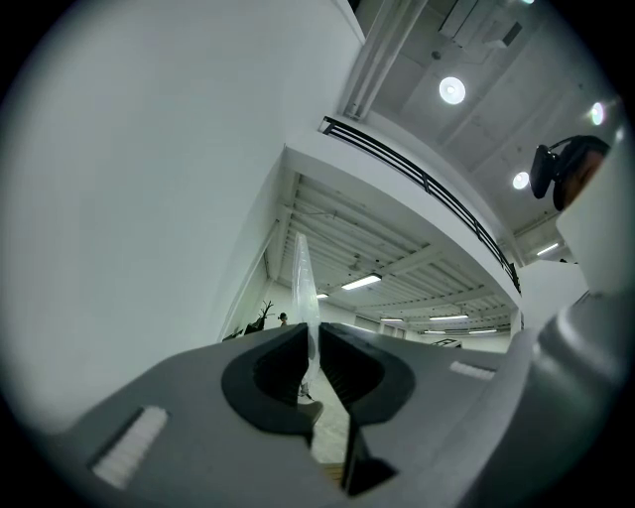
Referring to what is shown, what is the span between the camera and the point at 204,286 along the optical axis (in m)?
0.765

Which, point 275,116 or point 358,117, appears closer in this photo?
point 275,116

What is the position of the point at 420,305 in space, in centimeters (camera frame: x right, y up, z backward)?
(291.7, -145.3, -360.6)

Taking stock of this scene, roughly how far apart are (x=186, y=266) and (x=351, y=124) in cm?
344.5

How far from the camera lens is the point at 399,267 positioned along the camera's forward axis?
2224 millimetres

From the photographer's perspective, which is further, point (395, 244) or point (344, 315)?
point (344, 315)

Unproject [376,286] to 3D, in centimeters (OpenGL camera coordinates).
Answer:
(156.2, -85.2, -370.3)

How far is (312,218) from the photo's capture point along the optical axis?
214.5 centimetres

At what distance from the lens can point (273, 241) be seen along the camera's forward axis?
9.008 feet

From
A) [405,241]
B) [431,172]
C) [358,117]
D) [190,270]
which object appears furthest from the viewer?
[431,172]

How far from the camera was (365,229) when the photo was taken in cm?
197.7

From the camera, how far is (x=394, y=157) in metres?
1.796

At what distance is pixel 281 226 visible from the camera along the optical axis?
2.235 m

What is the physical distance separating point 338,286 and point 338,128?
3.919 meters

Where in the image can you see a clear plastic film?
(301,274)

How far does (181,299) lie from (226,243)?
425 mm

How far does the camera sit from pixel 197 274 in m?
0.649

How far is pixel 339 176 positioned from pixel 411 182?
82.3 centimetres
